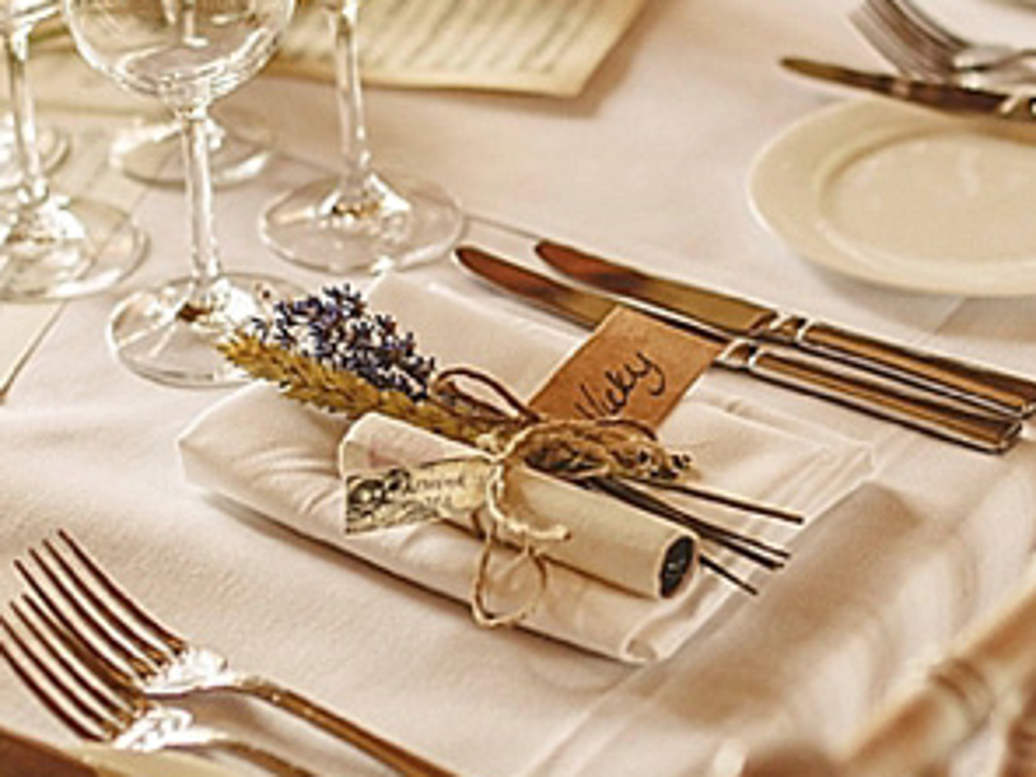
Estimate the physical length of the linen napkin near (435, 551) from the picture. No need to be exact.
19cm
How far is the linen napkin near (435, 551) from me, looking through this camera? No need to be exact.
103cm
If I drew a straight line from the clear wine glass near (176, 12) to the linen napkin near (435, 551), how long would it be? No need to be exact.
19cm
